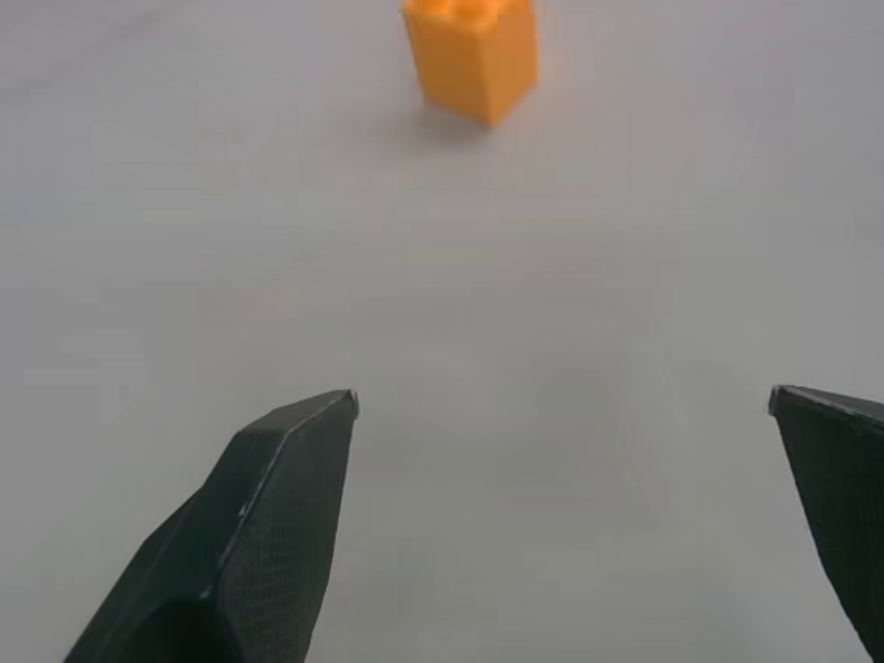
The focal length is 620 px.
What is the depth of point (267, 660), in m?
0.063
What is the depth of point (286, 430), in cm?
7.2
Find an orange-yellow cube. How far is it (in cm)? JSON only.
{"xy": [471, 45], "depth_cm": 18.9}
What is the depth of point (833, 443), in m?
0.082
